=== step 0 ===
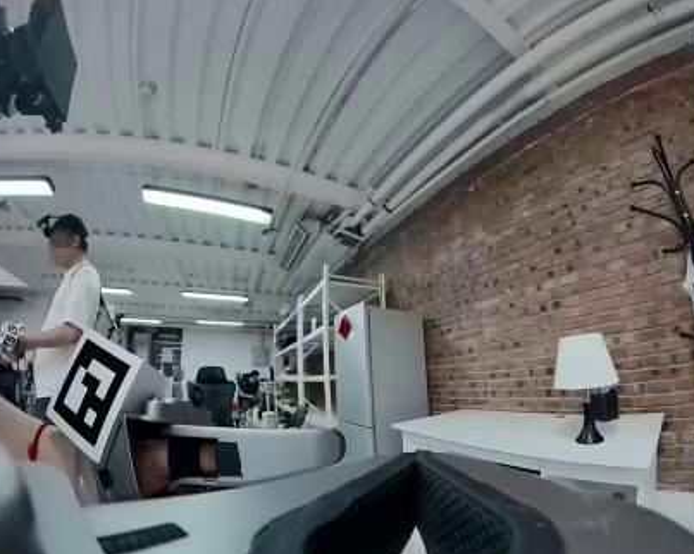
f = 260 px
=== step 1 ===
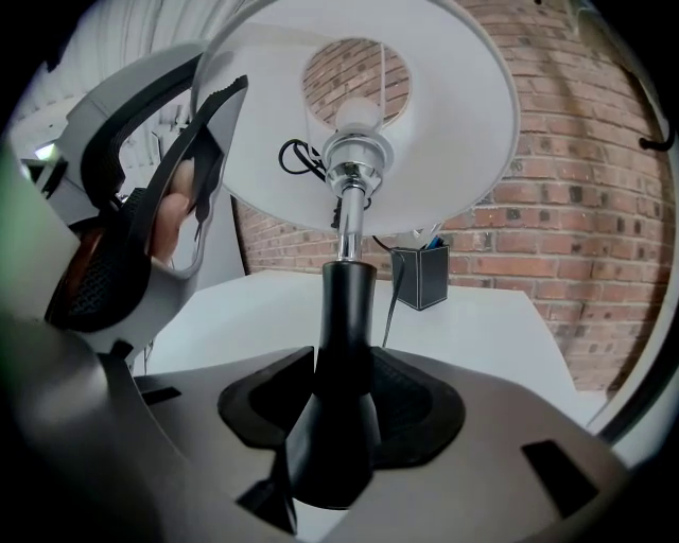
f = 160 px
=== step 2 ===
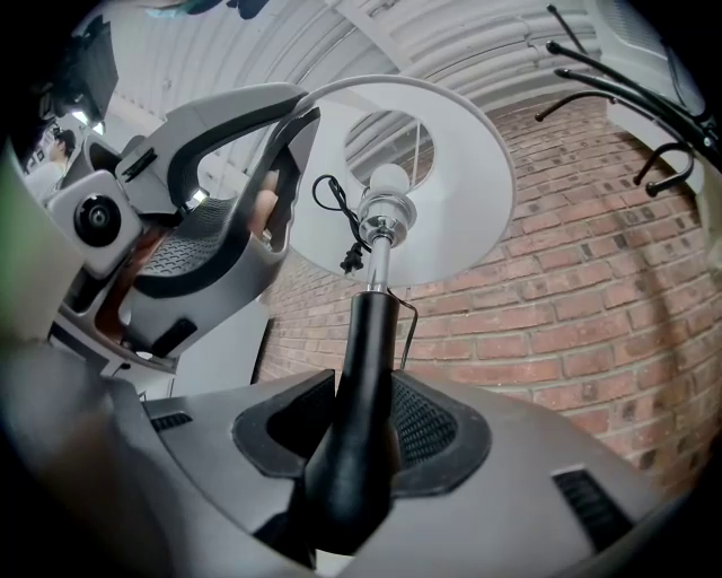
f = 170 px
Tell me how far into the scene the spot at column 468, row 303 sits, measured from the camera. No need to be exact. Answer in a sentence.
From where the picture was taken, the spot at column 468, row 303 is about 388 millimetres away.
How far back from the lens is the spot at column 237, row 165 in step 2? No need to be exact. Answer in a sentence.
The distance between the camera and the spot at column 237, row 165 in step 2 comes out to 1500 millimetres.
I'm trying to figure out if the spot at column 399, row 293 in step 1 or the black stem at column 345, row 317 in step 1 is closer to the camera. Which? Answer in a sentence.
Of the spot at column 399, row 293 in step 1 and the black stem at column 345, row 317 in step 1, nearest the camera position is the black stem at column 345, row 317 in step 1.
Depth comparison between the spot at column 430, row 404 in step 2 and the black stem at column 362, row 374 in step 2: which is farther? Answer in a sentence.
Between the spot at column 430, row 404 in step 2 and the black stem at column 362, row 374 in step 2, the one lying at greater depth is the black stem at column 362, row 374 in step 2.
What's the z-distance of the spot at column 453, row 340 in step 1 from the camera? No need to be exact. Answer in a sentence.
As far as I can tell, the spot at column 453, row 340 in step 1 is 198 millimetres from the camera.
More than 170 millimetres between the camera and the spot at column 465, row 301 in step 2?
yes
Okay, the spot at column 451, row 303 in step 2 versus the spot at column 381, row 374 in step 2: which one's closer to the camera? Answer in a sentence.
Out of the spot at column 451, row 303 in step 2 and the spot at column 381, row 374 in step 2, closest to the camera is the spot at column 381, row 374 in step 2.
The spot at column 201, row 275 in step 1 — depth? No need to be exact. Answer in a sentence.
The spot at column 201, row 275 in step 1 sits 889 millimetres from the camera.
